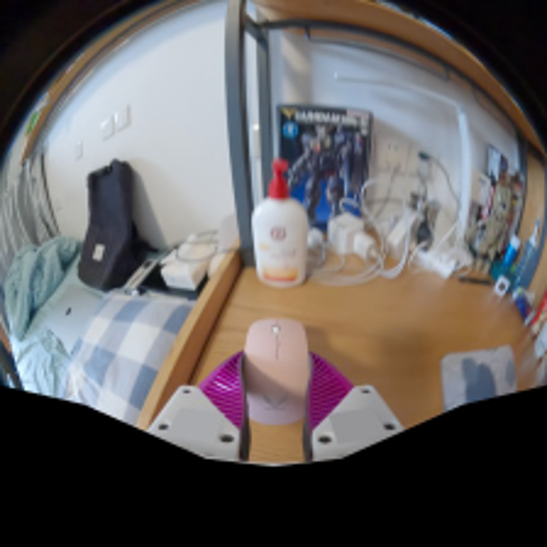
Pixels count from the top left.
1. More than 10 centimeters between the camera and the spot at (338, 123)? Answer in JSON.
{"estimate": true}
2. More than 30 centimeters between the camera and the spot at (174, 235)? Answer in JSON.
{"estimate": true}
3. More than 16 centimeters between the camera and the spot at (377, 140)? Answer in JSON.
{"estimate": true}
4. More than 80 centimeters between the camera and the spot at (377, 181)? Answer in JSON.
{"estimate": false}
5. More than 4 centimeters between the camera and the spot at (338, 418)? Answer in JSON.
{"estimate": true}
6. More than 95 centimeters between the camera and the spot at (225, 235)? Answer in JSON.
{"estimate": false}
